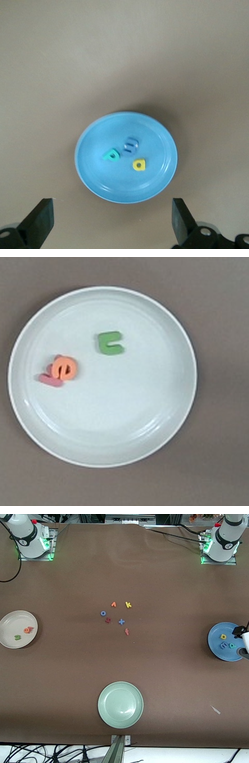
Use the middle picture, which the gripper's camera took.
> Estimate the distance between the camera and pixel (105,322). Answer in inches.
20.5 in
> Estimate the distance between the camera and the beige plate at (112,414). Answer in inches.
21.9 in
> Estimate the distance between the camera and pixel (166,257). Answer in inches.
20.2 in
